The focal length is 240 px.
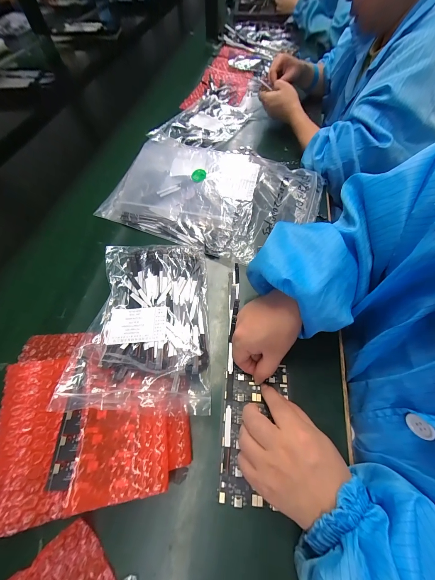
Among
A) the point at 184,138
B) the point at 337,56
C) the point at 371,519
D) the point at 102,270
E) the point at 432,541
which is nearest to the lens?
the point at 432,541

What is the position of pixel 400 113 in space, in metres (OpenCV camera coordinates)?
(0.283, -0.273, 0.364)

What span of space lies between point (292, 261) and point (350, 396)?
174 mm

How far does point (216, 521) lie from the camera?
216mm

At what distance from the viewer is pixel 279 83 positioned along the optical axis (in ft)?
1.612

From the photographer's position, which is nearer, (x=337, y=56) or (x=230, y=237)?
(x=230, y=237)

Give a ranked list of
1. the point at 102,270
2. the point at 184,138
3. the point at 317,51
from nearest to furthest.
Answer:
the point at 102,270, the point at 184,138, the point at 317,51

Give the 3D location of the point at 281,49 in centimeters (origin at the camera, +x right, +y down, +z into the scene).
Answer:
(23.1, -87.5, 85.5)

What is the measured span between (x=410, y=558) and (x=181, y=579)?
17.7 centimetres

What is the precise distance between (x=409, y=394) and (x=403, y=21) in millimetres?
538

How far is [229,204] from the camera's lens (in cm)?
37.1

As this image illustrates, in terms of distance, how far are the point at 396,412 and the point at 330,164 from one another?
1.331ft

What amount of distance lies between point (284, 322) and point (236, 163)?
291 mm

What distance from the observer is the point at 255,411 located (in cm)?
23.4

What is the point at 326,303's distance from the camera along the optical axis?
0.217m

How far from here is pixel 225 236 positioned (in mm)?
370

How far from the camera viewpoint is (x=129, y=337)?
0.285m

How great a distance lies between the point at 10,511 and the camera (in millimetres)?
203

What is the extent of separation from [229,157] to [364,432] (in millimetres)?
422

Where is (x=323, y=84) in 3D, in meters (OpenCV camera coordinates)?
(0.275, -0.532, 0.607)

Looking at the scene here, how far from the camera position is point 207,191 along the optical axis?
1.250ft

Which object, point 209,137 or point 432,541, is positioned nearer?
point 432,541
